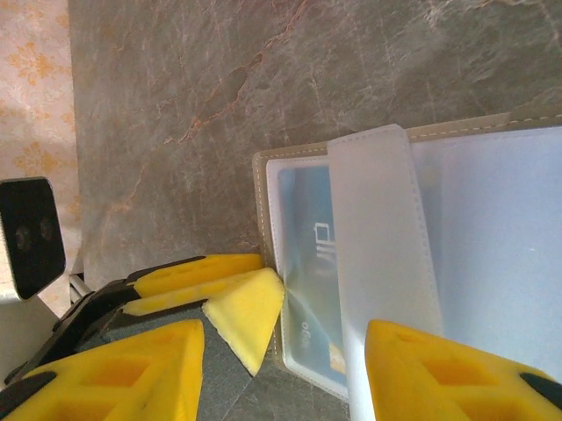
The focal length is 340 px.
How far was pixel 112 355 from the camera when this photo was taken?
7.1 centimetres

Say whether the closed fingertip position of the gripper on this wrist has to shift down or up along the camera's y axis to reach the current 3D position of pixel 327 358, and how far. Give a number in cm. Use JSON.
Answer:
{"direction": "down", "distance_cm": 2.7}

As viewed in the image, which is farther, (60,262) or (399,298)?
(60,262)

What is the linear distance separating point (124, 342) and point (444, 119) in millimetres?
106

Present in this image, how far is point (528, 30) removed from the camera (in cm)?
8.7

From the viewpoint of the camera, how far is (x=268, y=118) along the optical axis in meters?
0.164

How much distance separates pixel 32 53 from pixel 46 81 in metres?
0.038

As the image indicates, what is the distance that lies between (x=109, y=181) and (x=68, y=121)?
25.2cm

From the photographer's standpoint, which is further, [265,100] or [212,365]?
[265,100]

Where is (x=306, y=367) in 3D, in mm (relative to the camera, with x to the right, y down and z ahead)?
(10, 72, 154)

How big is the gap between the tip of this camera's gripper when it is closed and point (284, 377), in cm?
8.9

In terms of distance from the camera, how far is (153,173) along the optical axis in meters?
0.270

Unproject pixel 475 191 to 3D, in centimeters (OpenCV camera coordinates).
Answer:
(5.3, -0.4, 9.5)

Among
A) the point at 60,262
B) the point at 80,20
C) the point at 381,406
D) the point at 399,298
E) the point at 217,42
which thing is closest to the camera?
the point at 381,406

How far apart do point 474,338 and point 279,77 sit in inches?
4.97

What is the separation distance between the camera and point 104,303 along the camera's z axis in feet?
0.512

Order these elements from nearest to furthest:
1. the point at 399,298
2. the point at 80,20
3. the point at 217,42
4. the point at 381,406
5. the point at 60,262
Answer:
the point at 381,406, the point at 399,298, the point at 60,262, the point at 217,42, the point at 80,20

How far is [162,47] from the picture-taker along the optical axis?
0.799 feet

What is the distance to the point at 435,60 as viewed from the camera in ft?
0.343

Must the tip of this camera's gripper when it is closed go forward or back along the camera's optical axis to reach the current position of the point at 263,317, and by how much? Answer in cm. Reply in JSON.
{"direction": "forward", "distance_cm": 4.5}

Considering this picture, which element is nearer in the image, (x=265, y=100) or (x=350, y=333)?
(x=350, y=333)

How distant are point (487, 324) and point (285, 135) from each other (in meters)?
0.106

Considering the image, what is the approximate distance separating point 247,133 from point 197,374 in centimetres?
12.0

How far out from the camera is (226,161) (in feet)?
0.632

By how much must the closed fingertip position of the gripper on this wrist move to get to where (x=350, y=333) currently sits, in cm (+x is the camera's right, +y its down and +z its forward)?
(2.3, 0.9, 2.7)

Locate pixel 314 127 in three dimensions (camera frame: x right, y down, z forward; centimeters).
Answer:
(1.3, -3.3, 14.3)

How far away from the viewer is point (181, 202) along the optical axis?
23.7cm
